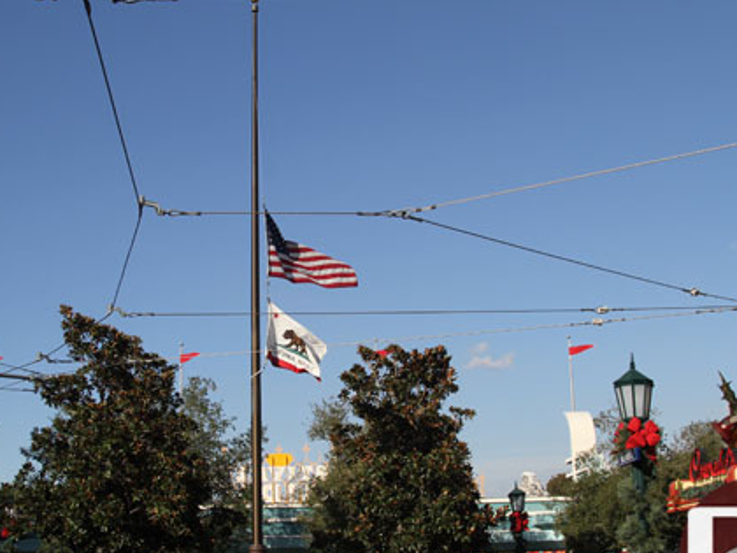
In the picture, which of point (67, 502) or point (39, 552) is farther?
point (39, 552)

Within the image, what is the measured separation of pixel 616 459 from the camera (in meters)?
13.2

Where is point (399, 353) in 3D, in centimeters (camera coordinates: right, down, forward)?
(105, 266, 3421)

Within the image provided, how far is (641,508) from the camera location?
13781 millimetres

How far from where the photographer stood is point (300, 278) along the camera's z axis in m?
19.7

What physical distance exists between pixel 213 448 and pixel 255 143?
119 feet

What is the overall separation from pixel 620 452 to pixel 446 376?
69.5 ft

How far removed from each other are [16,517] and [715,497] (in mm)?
29815

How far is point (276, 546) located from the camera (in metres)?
61.1

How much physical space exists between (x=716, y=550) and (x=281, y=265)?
14182 millimetres

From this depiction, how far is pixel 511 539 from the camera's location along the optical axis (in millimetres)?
65607

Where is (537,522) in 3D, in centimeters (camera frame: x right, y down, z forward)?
(1197, 1742, 7076)

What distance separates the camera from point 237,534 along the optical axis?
2216 inches

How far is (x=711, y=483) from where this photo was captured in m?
35.7

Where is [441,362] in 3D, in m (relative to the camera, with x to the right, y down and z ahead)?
(2.51, 2.99, 34.57)

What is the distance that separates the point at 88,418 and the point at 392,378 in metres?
10.3

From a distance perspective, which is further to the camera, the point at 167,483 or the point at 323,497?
the point at 323,497

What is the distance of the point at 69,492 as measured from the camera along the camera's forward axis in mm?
30417

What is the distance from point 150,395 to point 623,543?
832 inches

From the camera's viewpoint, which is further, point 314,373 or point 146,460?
point 146,460

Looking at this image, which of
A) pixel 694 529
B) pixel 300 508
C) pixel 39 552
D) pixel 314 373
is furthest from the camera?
pixel 300 508

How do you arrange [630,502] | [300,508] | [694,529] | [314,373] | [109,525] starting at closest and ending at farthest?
[694,529], [630,502], [314,373], [109,525], [300,508]

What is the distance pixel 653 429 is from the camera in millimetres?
12619
